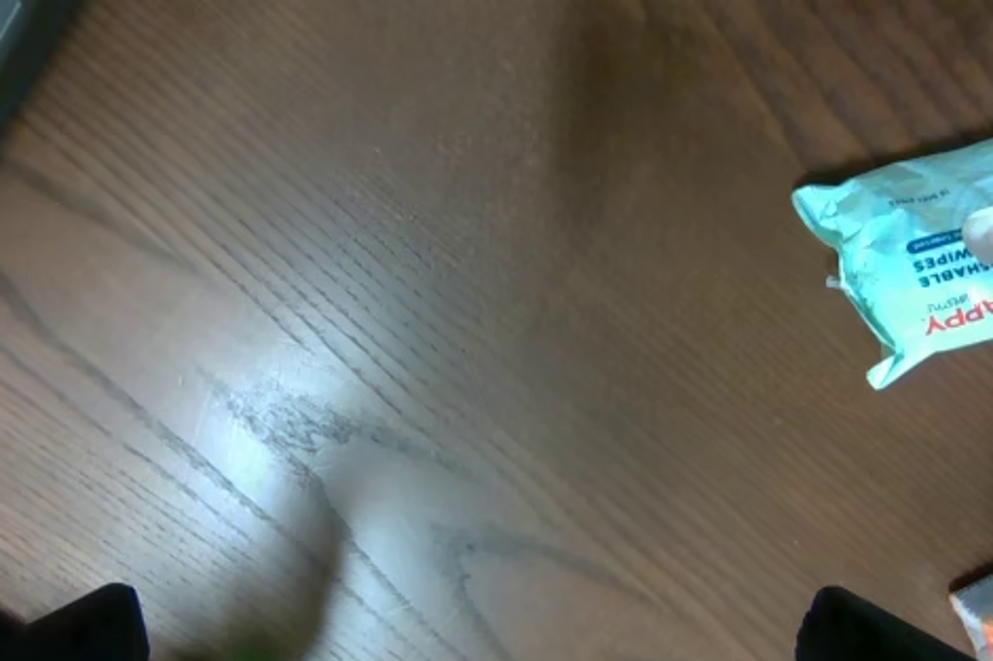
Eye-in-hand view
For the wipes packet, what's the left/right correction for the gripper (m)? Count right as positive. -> +0.181
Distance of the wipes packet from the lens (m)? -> 0.239
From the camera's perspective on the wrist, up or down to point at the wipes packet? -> up
